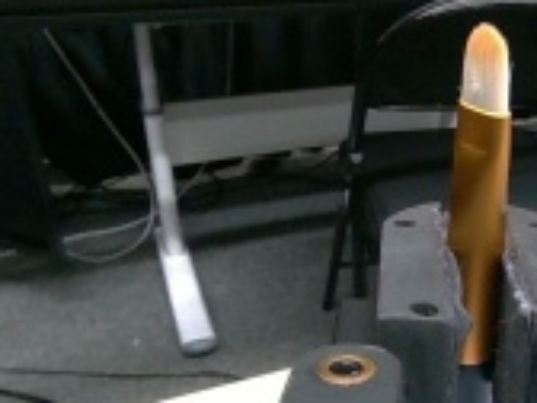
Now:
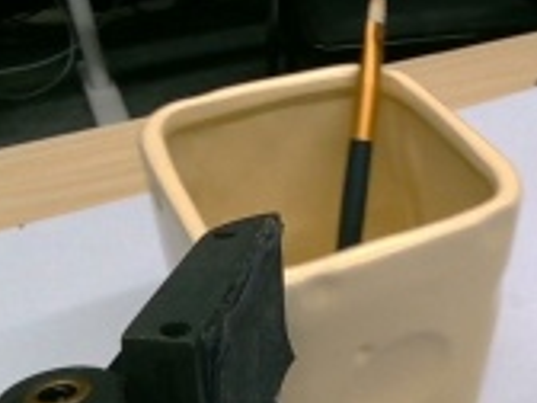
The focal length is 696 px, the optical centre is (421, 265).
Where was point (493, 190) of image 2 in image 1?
out of view
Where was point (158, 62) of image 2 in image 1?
[228, 229]
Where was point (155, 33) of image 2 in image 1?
[227, 200]
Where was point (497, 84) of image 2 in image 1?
out of view
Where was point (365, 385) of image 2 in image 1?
out of view
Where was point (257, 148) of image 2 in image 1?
out of view
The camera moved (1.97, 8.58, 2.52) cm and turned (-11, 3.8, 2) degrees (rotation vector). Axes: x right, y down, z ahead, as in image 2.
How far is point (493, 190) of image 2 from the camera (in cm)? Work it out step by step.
Match in image 1: out of view, so can't triangulate
Estimated depth ≈ 17.6 cm
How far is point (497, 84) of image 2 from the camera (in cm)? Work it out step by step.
Match in image 1: out of view, so can't triangulate
Estimated depth ≈ 47.7 cm
